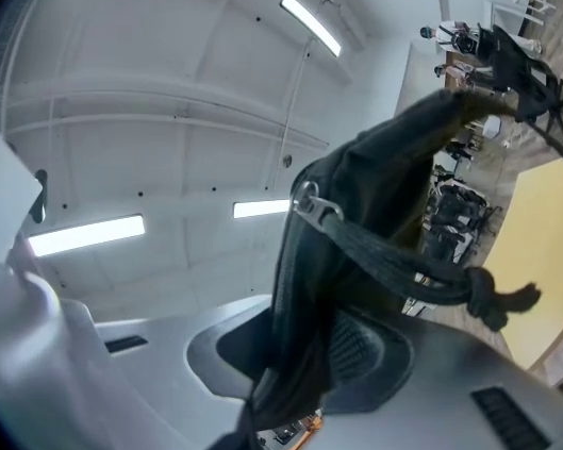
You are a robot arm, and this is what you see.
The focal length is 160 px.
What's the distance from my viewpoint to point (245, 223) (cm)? 328.1 centimetres
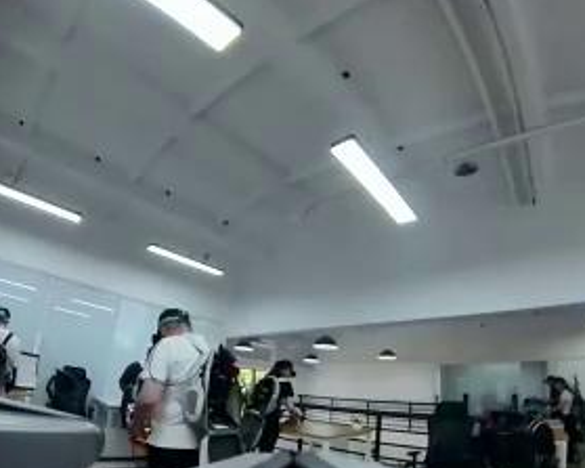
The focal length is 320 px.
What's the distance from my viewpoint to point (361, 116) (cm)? 297.3 centimetres
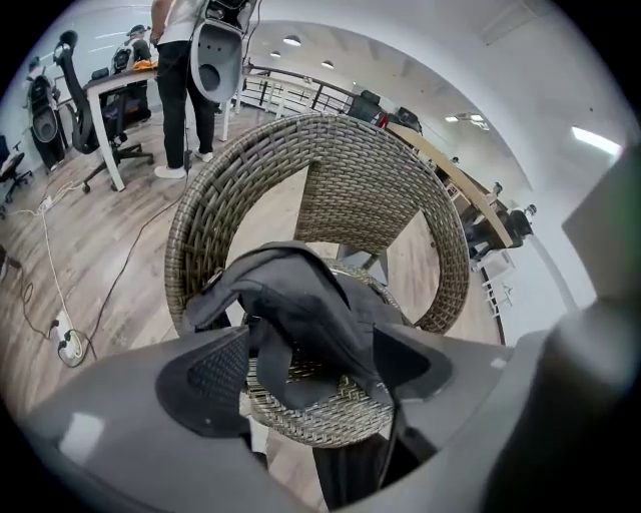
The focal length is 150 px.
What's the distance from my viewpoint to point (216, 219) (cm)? 13.6 centimetres
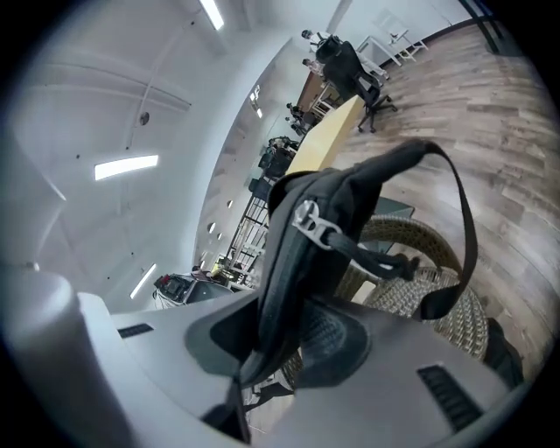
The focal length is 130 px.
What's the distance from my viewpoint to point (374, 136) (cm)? 121.1 centimetres
